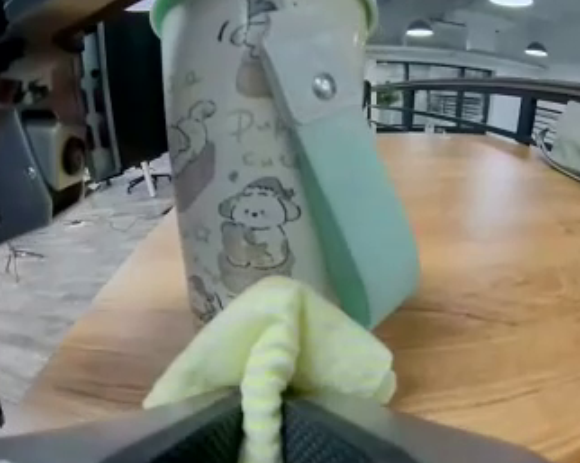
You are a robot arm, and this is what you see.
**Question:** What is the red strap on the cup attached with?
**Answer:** The strap is mint green, not red, and it is attached with a metal snap.

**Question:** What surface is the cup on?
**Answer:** The cup is on a wooden table.

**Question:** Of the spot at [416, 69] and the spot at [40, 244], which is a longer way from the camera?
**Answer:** Comparing the spot at [40, 244] and the spot at [416, 69], the more distant object is the spot at [416, 69].

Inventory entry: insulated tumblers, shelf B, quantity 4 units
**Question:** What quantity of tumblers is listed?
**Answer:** The listed quantity is 4 units.

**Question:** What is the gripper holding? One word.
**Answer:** Cloth

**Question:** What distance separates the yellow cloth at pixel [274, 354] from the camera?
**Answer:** The photo places the yellow cloth at pixel [274, 354] at a depth of 0.096 meters.

